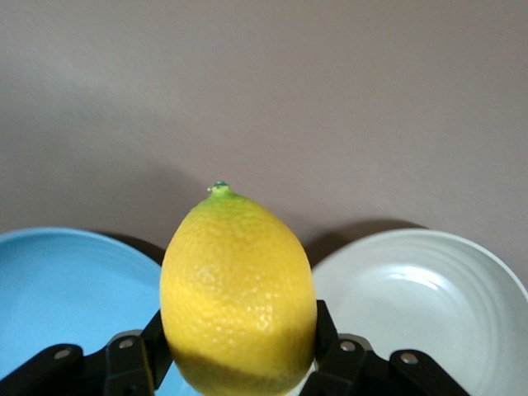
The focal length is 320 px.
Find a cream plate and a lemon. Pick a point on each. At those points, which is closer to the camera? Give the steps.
Cream plate: at (427, 290), depth: about 23.1 cm
Lemon: at (237, 293), depth: about 10.9 cm
Depths: 10.9 < 23.1
Closer: lemon
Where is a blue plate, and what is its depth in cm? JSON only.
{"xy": [76, 286], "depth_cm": 22.2}
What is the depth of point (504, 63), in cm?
22.6
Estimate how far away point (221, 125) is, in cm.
22.1
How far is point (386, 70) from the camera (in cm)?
22.3
